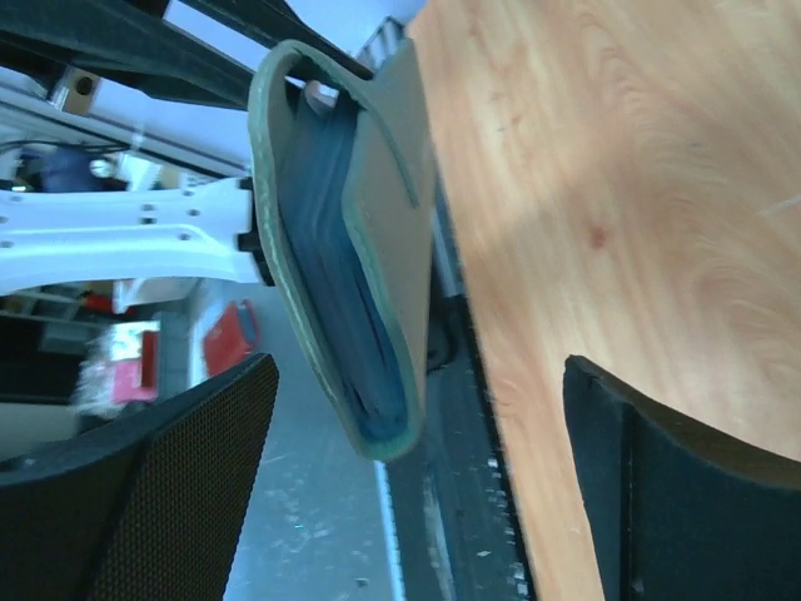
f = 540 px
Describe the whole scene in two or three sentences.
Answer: A greenish-grey, flat, folded item with a dark interior hangs in the middle of the view, next to a light wood-grain surface. Dark, textured gripper fingers come in from the lower left and lower right, and other dark prongs are at the top left. The blurry background on the left includes a white arm-like part, a grey floor and some red and pink items.
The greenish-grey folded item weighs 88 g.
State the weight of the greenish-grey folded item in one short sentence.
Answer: The greenish-grey folded item weighs 88 g.
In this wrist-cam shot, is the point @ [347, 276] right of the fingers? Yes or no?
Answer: no
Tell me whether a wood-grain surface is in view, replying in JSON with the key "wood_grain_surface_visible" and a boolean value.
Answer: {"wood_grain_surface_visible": true}
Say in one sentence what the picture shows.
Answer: The picture shows a greenish-grey folded item with an open edge beside a wood-grain surface, seen between the dark fingers of a gripper.
